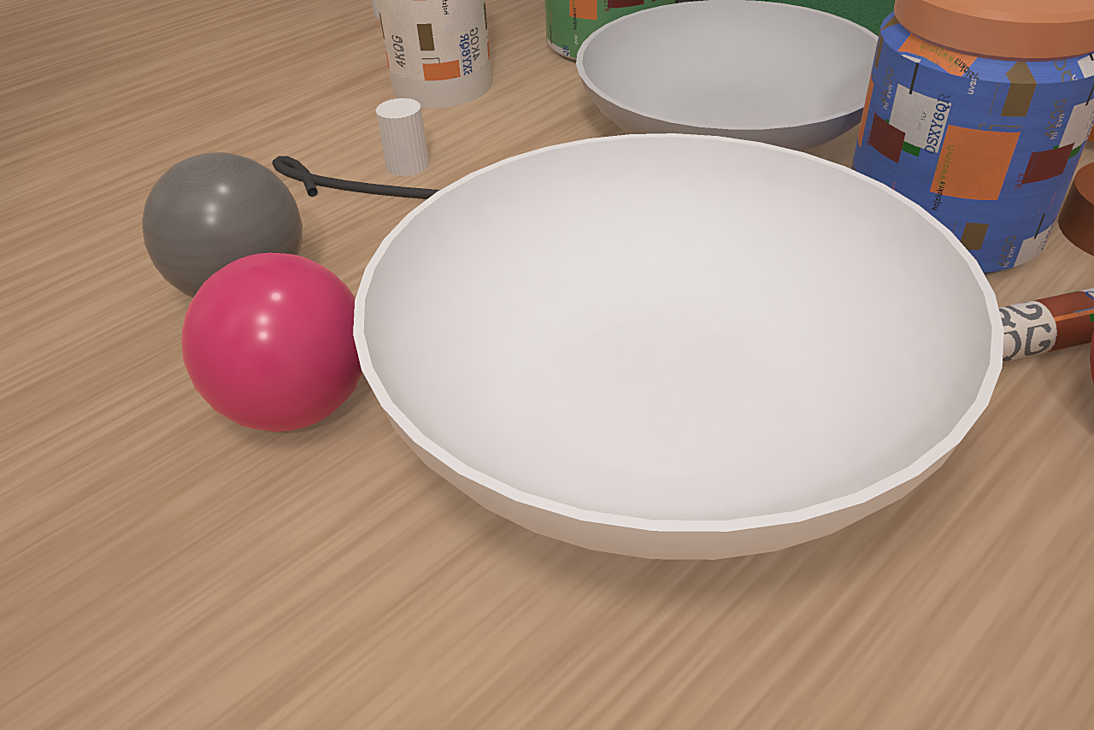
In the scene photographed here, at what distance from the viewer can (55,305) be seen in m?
0.349

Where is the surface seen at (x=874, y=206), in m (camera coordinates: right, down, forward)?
(0.111, -0.054, 0.298)

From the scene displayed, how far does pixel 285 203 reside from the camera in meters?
0.323

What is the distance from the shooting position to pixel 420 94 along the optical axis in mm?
462

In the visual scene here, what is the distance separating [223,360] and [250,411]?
1.8 cm

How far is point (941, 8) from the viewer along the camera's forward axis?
0.283m

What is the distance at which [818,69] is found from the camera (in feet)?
1.467

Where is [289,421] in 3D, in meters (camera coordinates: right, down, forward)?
(-0.079, 0.017, 0.269)

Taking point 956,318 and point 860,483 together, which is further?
point 956,318

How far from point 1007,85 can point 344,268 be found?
248 millimetres

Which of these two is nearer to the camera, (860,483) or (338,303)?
(860,483)

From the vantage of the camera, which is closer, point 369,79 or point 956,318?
point 956,318

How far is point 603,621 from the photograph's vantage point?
0.763ft

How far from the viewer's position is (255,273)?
26.0cm

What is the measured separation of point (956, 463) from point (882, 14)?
0.986ft

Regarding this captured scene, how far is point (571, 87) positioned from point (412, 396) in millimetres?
273

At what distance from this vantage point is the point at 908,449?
24.1 cm
